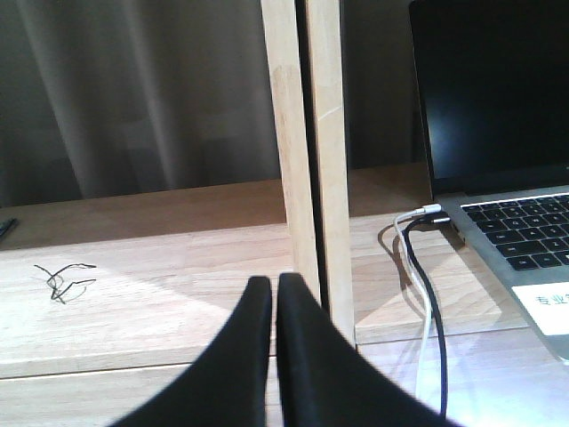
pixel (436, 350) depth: 345 millimetres
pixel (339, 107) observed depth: 268 millimetres
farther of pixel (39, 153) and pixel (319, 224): Pixel (39, 153)
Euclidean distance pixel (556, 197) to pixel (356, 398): 473 millimetres
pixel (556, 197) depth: 450 millimetres
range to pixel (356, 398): 65 millimetres
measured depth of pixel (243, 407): 62 millimetres
